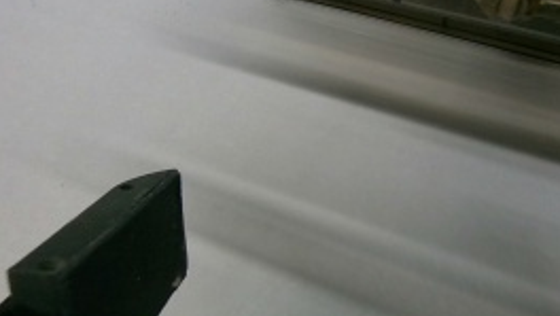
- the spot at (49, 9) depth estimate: 23.3 centimeters.
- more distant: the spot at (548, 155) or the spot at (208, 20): The spot at (208, 20).
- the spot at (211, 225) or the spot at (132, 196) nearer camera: The spot at (132, 196).
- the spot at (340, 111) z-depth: 16.9 centimeters.
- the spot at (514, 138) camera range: 15.1 centimeters.
